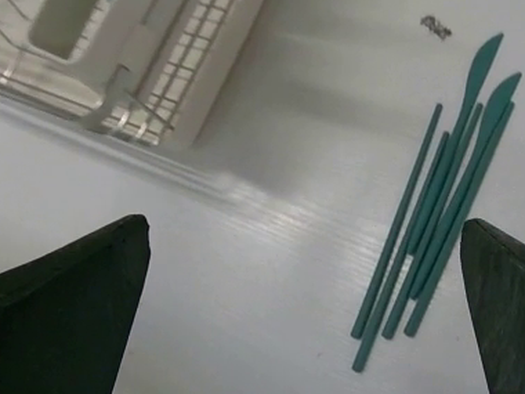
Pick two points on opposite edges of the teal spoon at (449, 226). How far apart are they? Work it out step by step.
Actual size: about 21.0 cm
Opposite edges: (405, 332), (513, 74)
Size in pixels = sqrt((513 - 405)^2 + (332 - 74)^2) = 280 px
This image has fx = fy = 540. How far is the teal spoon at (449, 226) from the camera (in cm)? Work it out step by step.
Distance = focal length * actual size / size in pixels = 540 * 21.0 / 280 = 40.5 cm
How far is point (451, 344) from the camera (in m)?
0.37
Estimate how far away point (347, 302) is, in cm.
40.1
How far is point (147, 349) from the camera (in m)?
0.44
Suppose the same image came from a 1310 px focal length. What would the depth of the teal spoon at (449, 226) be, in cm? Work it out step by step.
Distance = focal length * actual size / size in pixels = 1310 * 21.0 / 280 = 98.2 cm
